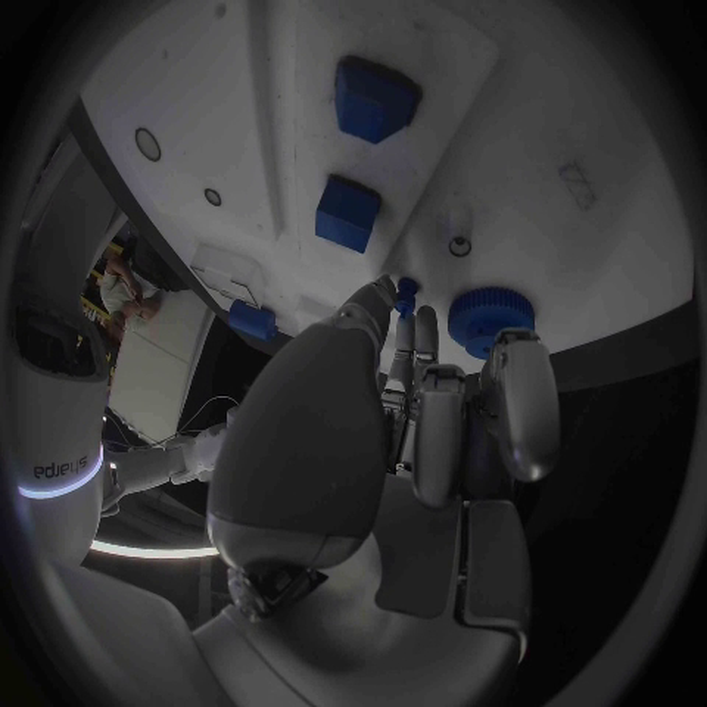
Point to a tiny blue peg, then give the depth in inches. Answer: (407, 289), 4.9 inches
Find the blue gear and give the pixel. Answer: (494, 315)
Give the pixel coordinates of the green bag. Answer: No green bag in view
